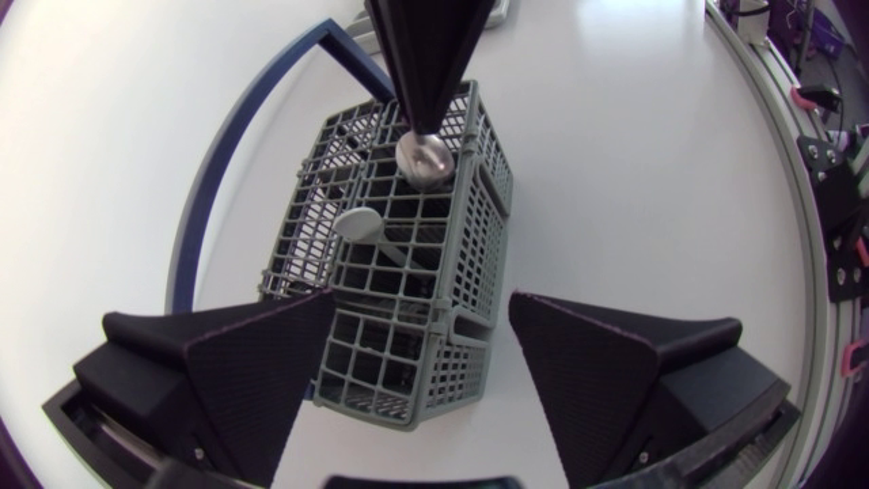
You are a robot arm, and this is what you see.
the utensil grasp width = 27 millimeters
